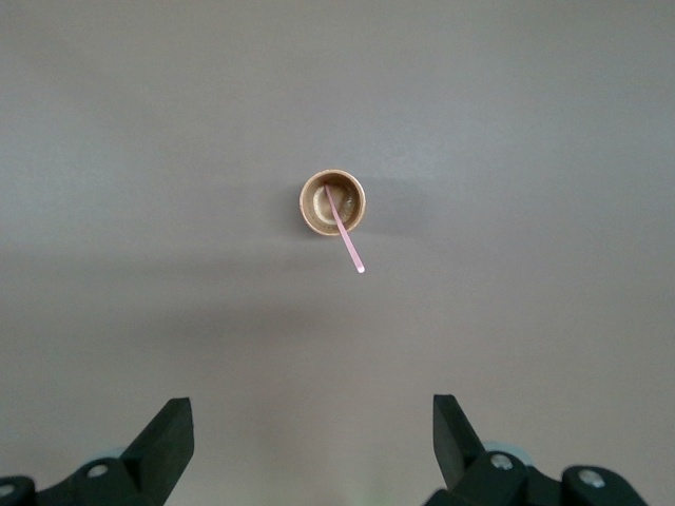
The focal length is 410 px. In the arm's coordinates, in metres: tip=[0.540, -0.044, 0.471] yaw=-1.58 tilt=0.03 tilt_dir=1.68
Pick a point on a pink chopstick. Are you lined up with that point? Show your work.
Pink chopstick: at (343, 231)
Going straight down, the gripper lands at: (338, 256)
Offset right in the picture ~ 0.009 m
Offset up in the picture ~ 0.047 m
Picture right, in the arm's axes = (cos(yaw), sin(yaw)) = (cos(-1.58), sin(-1.58)) = (-0.009, -1.000)
Picture up, in the arm's axes = (-sin(yaw), cos(yaw)) = (1.000, -0.009)
Move = offset right * picture right + offset up * picture up = 0.009 * (-0.009, -1.000) + 0.047 * (1.000, -0.009) = (0.047, -0.009) m
Target = tip + move = (0.540, -0.044) + (0.047, -0.009) = (0.587, -0.053) m
Length of the move = sqrt(0.047**2 + (-0.009)**2) = 0.048 m
Lined up (within 0.02 m)? 0.048 >= 0.02, so no
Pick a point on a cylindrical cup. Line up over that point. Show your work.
Cylindrical cup: at (310, 202)
Going straight down, the gripper lands at: (338, 256)
Offset right in the picture ~ -0.036 m
Offset up in the picture ~ 0.083 m
Picture right, in the arm's axes = (cos(yaw), sin(yaw)) = (cos(-1.58), sin(-1.58)) = (-0.009, -1.000)
Picture up, in the arm's axes = (-sin(yaw), cos(yaw)) = (1.000, -0.009)
Move = offset right * picture right + offset up * picture up = -0.036 * (-0.009, -1.000) + 0.083 * (1.000, -0.009) = (0.083, 0.035) m
Target = tip + move = (0.540, -0.044) + (0.083, 0.035) = (0.623, -0.009) m
Length of the move = sqrt(0.083**2 + 0.035**2) = 0.090 m
Lined up before moving (within 0.02 m)? 0.090 >= 0.02, so no
